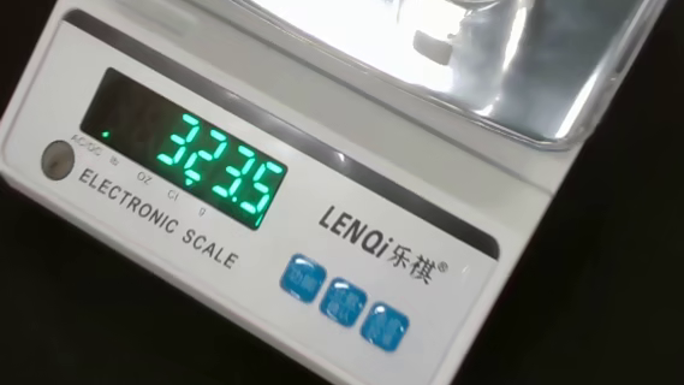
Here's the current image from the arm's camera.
Would a person facing the camera need to reach to their left to get the green display? Answer: no
Of two statements, 'the green display is left of the centre' and 'the green display is right of the centre', which is true, the first or the second? Answer: the first
